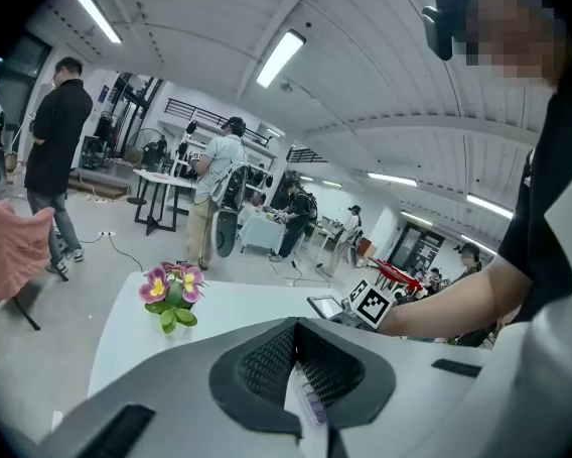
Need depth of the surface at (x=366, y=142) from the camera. Roughly 286cm
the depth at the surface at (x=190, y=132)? Roughly 241cm
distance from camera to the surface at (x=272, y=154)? Roughly 340cm
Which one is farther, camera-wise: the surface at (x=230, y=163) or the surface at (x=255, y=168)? The surface at (x=255, y=168)
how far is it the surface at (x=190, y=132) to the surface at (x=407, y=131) Roughly 378cm
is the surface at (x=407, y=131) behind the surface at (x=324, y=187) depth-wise No
